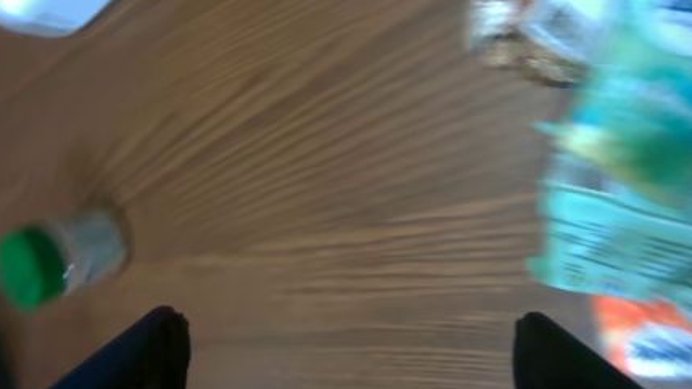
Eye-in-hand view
Prompt: How distant is the bottle from the gripper fingertips, in inches?
Response: ~16.5 inches

